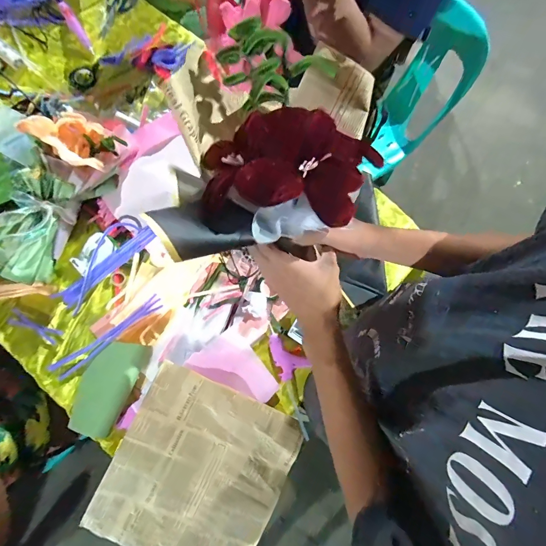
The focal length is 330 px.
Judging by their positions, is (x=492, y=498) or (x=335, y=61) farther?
(x=335, y=61)

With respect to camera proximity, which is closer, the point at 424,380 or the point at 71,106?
the point at 424,380

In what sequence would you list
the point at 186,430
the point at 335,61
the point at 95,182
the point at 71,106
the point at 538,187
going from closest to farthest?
the point at 335,61, the point at 186,430, the point at 95,182, the point at 71,106, the point at 538,187

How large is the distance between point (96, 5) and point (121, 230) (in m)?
0.736

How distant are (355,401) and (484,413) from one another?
0.560 ft

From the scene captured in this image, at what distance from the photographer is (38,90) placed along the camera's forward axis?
2.912 feet

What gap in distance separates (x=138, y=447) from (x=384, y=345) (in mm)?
545

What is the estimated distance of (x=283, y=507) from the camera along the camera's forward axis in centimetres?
144.1

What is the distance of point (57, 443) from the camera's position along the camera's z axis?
3.220 feet

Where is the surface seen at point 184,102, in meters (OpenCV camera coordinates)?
(-0.087, -0.167, 0.320)

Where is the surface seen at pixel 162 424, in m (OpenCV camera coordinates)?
(-0.228, 0.313, 0.673)

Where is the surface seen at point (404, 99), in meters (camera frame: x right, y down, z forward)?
(0.530, -0.702, 1.318)

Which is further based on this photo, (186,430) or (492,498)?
(186,430)

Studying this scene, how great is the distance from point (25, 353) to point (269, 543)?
122.6 centimetres

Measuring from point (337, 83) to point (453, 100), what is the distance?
3.793 ft

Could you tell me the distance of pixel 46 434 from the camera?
94.9 cm

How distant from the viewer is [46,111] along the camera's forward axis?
0.874 metres

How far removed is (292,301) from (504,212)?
1838mm

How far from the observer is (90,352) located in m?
0.743

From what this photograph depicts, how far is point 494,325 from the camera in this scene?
26.9cm

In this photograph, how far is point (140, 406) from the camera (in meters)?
0.663

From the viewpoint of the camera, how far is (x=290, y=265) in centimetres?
41.5

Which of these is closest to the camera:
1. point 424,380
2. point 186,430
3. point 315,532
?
point 424,380
